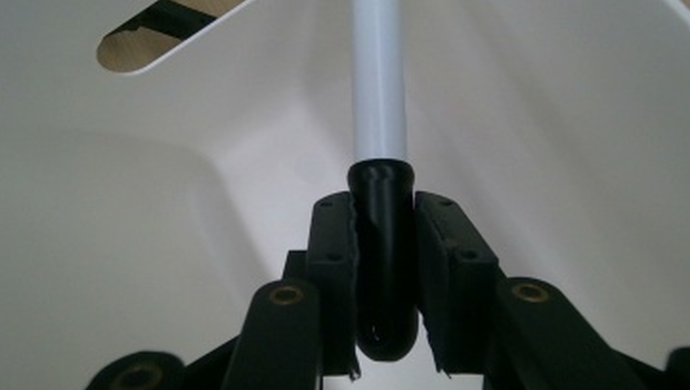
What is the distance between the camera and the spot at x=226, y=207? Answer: About 0.241 meters from the camera.
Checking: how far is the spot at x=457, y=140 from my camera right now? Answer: Its depth is about 0.237 meters.
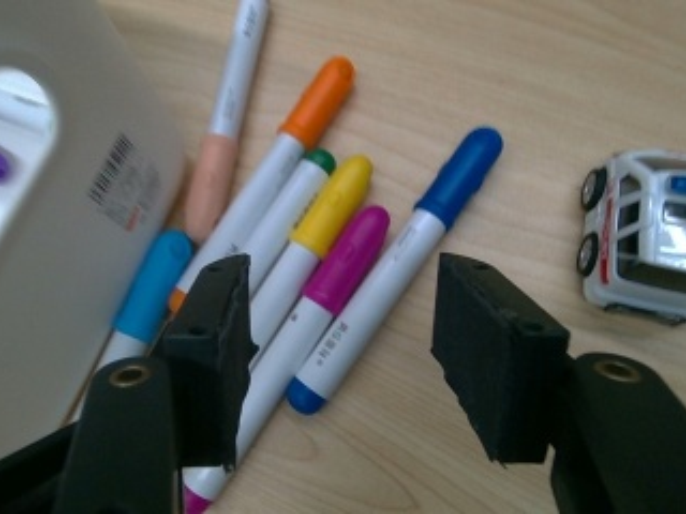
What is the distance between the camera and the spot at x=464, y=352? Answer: About 0.090 meters from the camera.
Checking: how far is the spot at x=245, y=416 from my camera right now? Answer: Its depth is about 0.170 meters.
